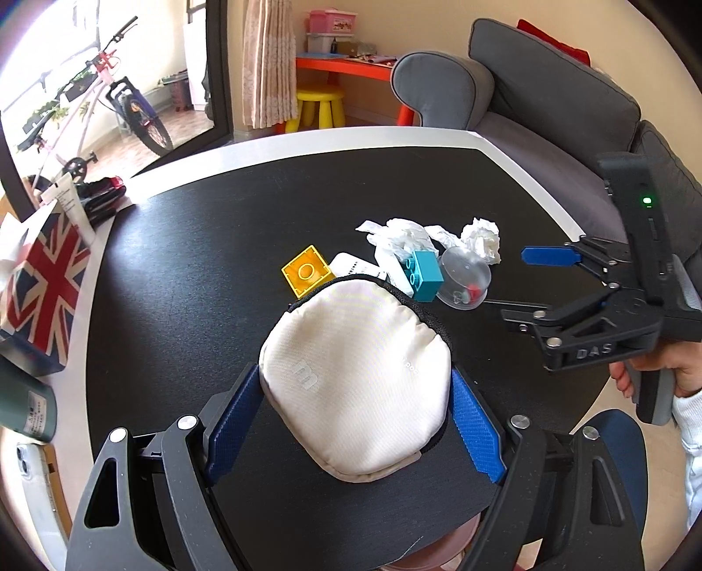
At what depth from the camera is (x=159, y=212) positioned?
0.860 ft

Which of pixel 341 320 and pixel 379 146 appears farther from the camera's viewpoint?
pixel 379 146

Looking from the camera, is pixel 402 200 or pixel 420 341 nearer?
pixel 420 341

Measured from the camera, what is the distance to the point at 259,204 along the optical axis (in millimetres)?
276

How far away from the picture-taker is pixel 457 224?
292mm

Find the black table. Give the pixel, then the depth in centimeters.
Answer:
(197, 272), 22.0 centimeters

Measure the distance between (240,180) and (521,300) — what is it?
0.361 metres

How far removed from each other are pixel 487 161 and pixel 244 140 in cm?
128.7

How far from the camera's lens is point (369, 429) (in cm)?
9.6

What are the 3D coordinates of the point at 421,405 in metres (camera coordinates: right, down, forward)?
(0.027, 0.043, 0.100)

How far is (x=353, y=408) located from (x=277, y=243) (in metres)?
0.190

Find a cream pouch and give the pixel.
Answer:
(355, 377)

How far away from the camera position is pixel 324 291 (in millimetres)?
120

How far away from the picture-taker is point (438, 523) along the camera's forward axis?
13.0cm

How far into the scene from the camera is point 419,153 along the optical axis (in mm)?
384

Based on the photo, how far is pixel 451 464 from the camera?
6.12 inches

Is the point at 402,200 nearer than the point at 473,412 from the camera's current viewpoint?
No

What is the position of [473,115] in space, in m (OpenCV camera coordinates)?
(0.305, -0.469, 0.527)

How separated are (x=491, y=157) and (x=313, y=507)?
23.15 inches
